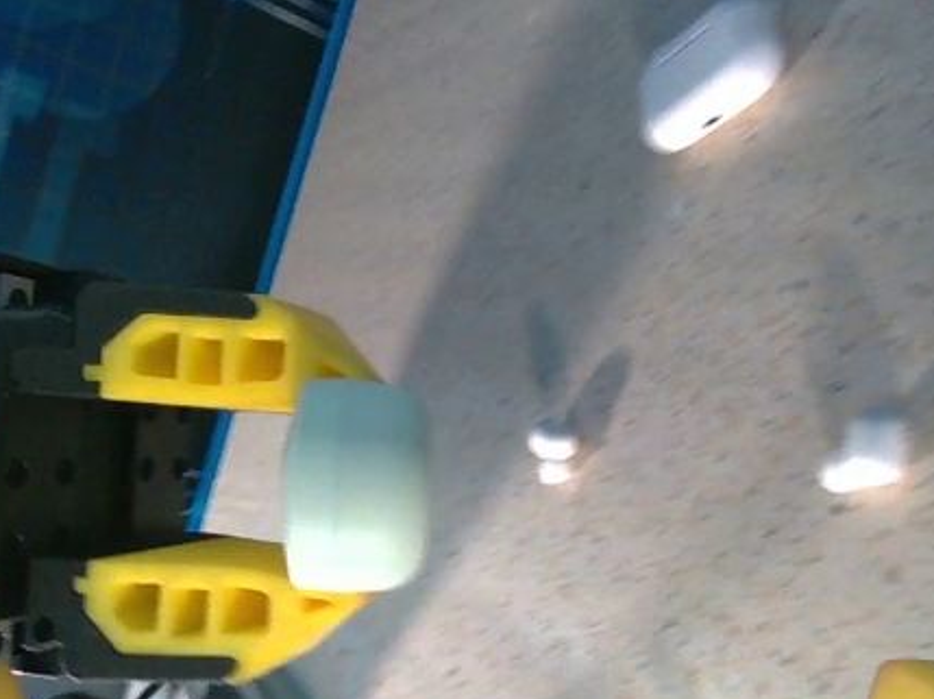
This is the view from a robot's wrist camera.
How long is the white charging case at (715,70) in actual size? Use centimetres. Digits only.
5.9
